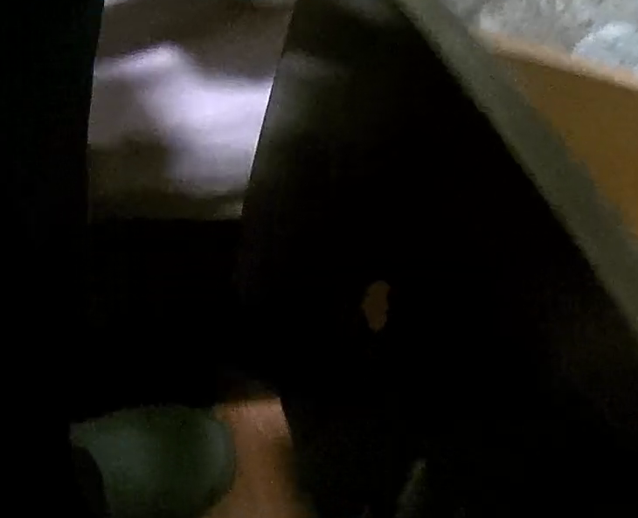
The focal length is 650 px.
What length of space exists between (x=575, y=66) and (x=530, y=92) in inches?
0.96

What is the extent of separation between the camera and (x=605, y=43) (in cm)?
38.9

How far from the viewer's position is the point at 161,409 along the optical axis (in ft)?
1.591

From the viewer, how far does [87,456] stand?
1.234 ft

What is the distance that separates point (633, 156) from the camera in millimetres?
316

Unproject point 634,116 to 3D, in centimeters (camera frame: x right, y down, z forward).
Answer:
(15.2, -7.6, 29.1)

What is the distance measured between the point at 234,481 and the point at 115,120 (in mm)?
303

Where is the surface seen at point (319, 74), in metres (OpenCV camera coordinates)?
(-0.001, -0.065, 0.222)

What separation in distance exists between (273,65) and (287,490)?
0.330m

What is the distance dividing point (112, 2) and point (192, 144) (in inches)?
3.61

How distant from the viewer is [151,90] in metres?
0.324

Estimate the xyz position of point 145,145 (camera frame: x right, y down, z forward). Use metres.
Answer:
(-0.093, -0.063, 0.338)

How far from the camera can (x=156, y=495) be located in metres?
0.433

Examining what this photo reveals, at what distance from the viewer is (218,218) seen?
1.257 ft

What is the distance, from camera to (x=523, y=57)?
0.817 feet

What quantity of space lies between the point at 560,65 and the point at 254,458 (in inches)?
15.19

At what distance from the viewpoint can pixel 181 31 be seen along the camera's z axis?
0.310m
